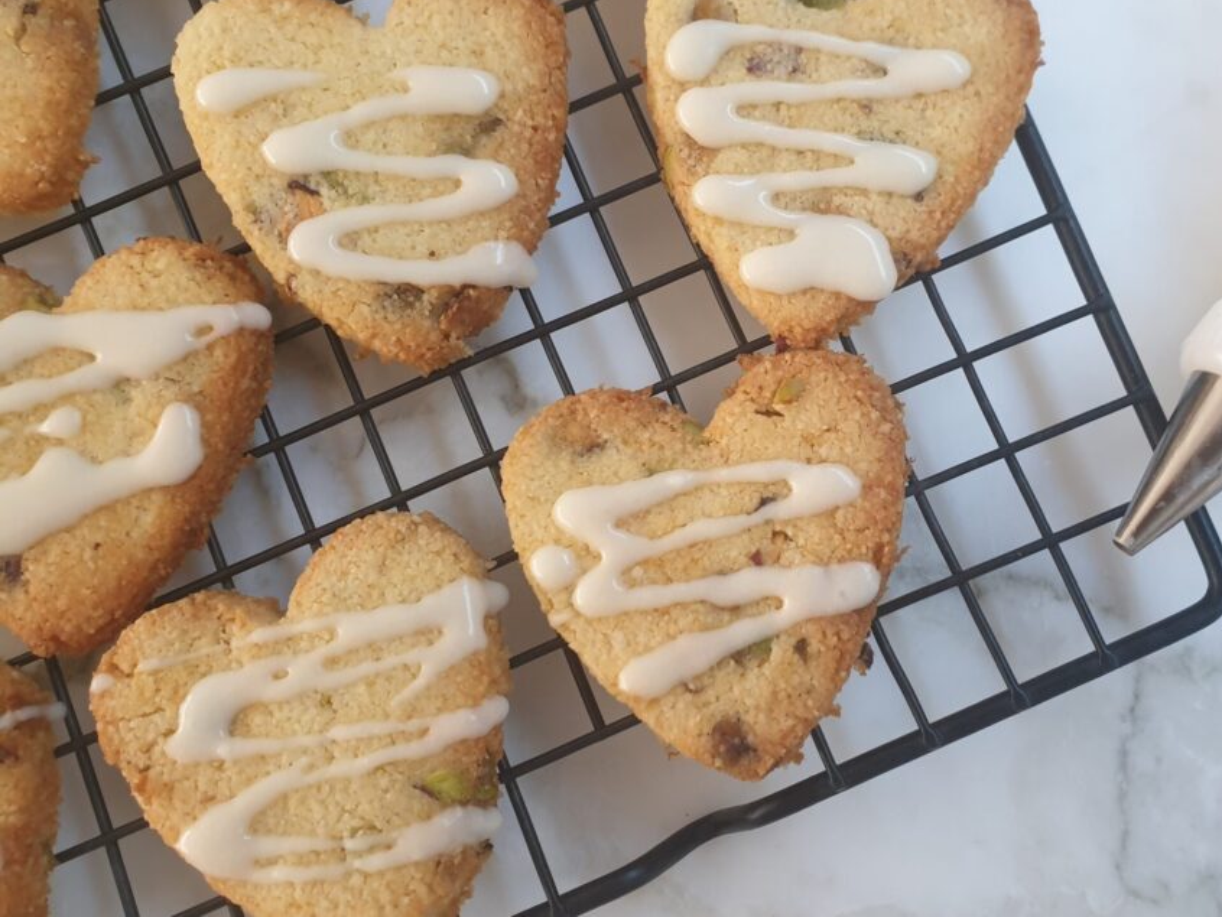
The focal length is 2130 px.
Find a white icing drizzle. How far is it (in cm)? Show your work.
Pixel: (319, 676)
Opposite edges: (178, 848), (506, 602)
Size in the image = sqrt((506 - 178)**2 + (848 - 602)**2) = 410 px
Actual size ~ 5.5 cm
Distance from the camera = focal length * actual size / size in the image = 2130 * 5.5 / 410 = 28.6 cm
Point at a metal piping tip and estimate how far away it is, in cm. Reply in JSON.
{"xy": [1199, 455], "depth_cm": 29.0}
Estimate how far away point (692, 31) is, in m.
0.296
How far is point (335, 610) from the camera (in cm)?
28.9
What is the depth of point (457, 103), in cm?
29.6
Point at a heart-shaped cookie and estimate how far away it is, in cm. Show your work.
Pixel: (717, 548)
Opposite edges: (610, 689), (861, 361)
Size in the image = sqrt((861 - 610)**2 + (689 - 361)**2) = 413 px
Actual size ~ 5.6 cm
Distance from the camera = focal length * actual size / size in the image = 2130 * 5.6 / 413 = 28.9 cm
